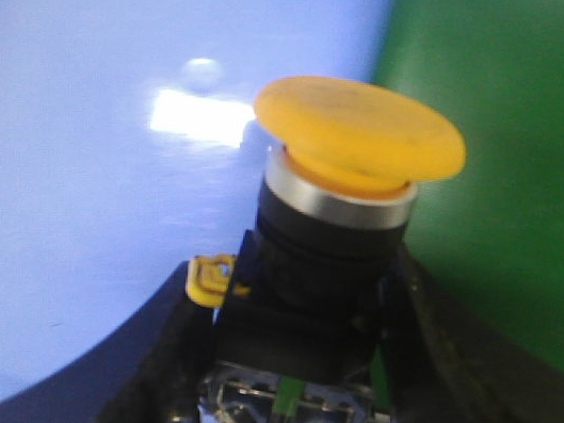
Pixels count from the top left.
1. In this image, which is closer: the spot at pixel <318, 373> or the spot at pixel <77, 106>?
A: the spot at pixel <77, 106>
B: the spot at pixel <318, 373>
B
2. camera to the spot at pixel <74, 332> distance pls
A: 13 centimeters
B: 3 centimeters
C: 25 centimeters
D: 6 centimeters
C
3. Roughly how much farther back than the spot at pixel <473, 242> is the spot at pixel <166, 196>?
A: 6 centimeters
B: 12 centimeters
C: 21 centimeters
A
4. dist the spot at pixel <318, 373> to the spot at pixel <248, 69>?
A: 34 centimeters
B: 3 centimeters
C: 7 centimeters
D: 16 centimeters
D
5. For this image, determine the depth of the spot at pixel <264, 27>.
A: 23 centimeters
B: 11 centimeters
A
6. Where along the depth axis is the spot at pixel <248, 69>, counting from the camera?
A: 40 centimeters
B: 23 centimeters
B
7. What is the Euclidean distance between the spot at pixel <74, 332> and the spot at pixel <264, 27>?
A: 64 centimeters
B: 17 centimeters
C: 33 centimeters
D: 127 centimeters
B
